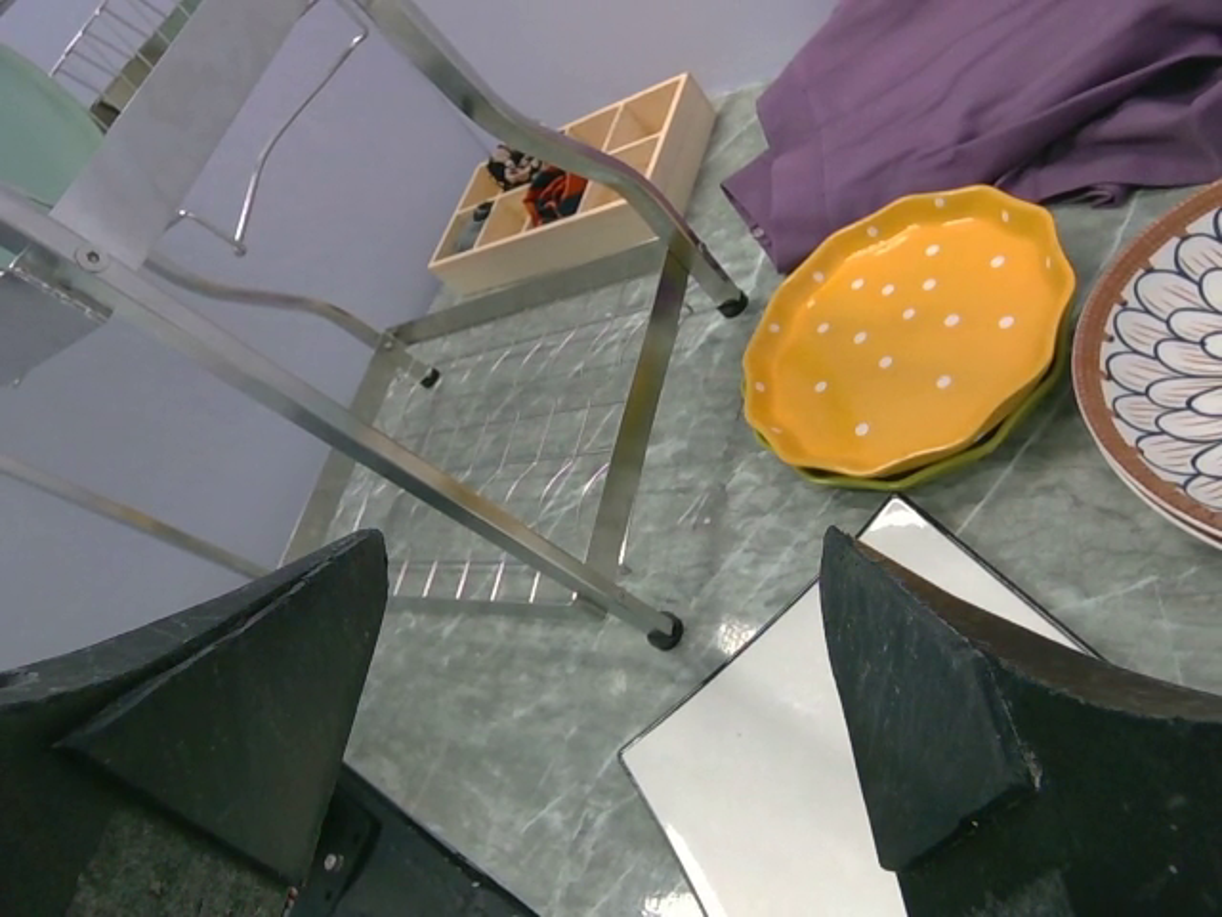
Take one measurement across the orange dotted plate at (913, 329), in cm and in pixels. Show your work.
Real size ~ 19.0 cm
Opposite edges: (747, 419), (1062, 255)
Size in pixels = sqrt((1062 - 747)**2 + (419 - 255)**2) = 355 px
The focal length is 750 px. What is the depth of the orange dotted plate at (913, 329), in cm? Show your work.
Depth = focal length * real size / size in pixels = 750 * 19.0 / 355 = 40.1 cm
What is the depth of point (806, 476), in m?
0.438
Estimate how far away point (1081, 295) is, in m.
0.414
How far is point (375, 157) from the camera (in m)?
0.904
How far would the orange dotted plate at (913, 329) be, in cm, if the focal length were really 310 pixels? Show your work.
Depth = focal length * real size / size in pixels = 310 * 19.0 / 355 = 16.6 cm
